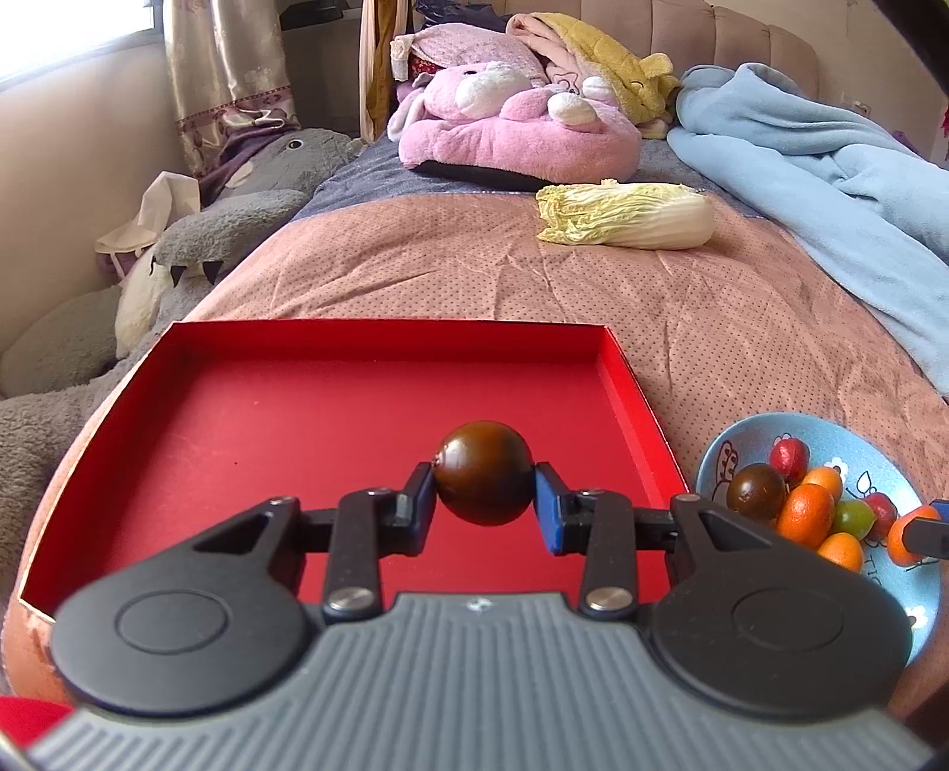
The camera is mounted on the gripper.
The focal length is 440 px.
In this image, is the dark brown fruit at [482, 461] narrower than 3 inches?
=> Yep
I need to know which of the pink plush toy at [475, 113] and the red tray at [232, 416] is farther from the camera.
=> The pink plush toy, I'd say.
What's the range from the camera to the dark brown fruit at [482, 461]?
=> 0.138 metres.
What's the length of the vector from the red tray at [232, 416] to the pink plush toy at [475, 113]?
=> Best guess: 0.536 metres.
